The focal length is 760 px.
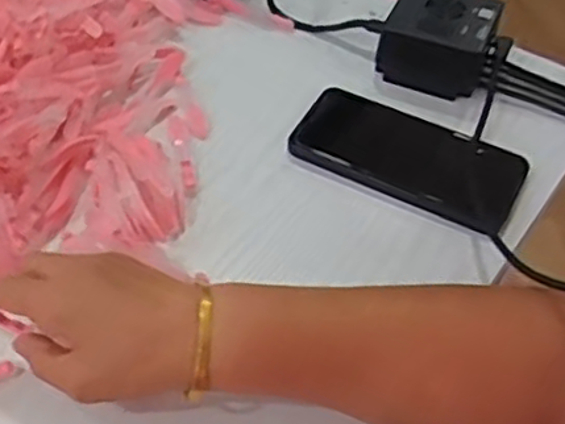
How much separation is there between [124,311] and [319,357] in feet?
0.338

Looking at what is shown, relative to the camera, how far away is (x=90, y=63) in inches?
22.33

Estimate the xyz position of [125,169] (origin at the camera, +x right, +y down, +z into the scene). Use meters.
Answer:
(-0.108, -0.030, 0.514)

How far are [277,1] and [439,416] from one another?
0.409 m

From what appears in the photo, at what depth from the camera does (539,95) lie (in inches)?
25.09

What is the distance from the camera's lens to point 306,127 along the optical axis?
1.866 ft

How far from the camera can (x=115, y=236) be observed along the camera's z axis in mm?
476

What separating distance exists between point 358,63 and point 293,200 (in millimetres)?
160

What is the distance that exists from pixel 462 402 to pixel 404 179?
19.5 cm

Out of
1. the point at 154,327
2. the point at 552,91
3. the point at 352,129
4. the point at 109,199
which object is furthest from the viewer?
the point at 552,91

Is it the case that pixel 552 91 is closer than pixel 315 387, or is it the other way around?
pixel 315 387

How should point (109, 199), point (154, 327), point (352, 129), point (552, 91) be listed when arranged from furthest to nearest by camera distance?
point (552, 91) > point (352, 129) > point (109, 199) > point (154, 327)

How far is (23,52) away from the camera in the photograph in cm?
54.9

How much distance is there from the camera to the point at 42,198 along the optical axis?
1.653 ft

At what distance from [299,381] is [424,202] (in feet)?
0.638

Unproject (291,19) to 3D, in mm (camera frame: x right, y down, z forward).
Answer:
(8, -168, 664)

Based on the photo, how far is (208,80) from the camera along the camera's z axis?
0.614 meters

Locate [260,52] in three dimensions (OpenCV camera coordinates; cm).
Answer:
(-1.9, -13.6, 64.5)

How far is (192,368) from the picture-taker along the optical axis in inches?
14.94

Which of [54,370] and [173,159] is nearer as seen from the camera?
[54,370]

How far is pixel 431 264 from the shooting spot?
0.516m

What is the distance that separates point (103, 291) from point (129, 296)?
0.014 m
